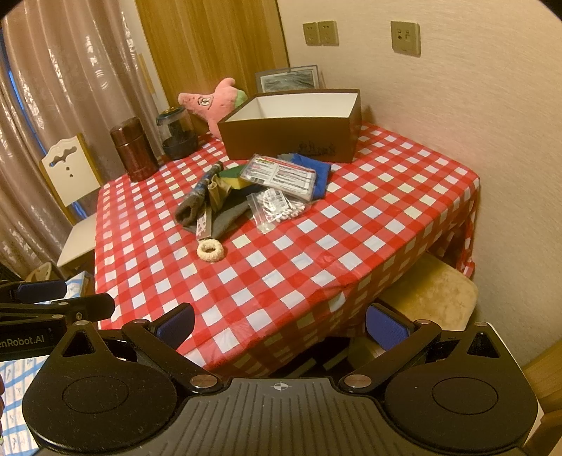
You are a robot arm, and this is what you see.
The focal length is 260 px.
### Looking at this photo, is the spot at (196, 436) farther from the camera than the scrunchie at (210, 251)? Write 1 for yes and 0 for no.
0

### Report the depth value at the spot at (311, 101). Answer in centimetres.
Maybe 71.5 cm.

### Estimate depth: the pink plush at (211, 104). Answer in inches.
About 29.7 in.

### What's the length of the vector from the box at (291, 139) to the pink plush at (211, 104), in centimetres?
My estimate is 37.2 cm.

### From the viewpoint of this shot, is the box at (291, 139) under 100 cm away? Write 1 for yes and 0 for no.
1

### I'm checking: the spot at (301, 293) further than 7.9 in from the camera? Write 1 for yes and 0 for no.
1

